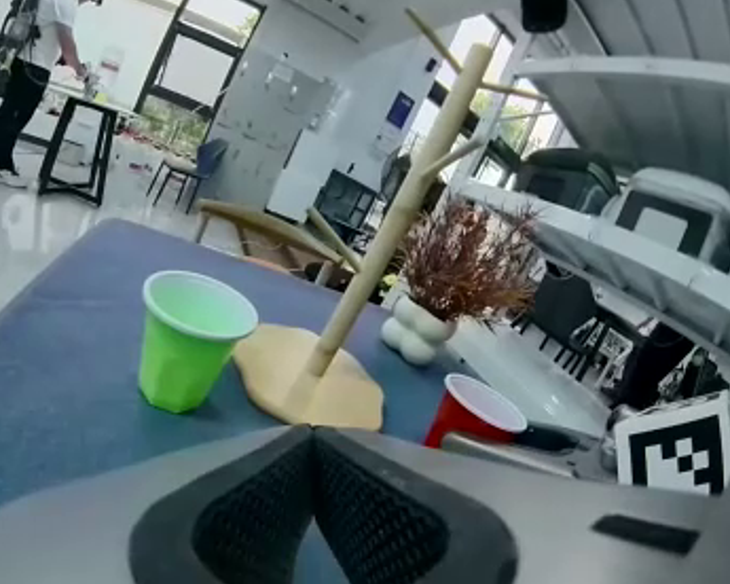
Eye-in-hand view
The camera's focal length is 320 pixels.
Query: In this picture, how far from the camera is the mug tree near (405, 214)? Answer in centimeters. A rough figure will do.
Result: Approximately 26 cm.
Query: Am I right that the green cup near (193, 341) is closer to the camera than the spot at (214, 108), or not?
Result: yes
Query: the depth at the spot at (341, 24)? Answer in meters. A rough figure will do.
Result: It's 3.06 m away.
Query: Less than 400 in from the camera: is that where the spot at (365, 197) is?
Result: yes
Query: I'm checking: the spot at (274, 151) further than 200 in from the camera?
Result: no
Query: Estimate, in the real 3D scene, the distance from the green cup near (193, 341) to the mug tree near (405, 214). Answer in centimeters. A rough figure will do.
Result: About 19 cm apart.
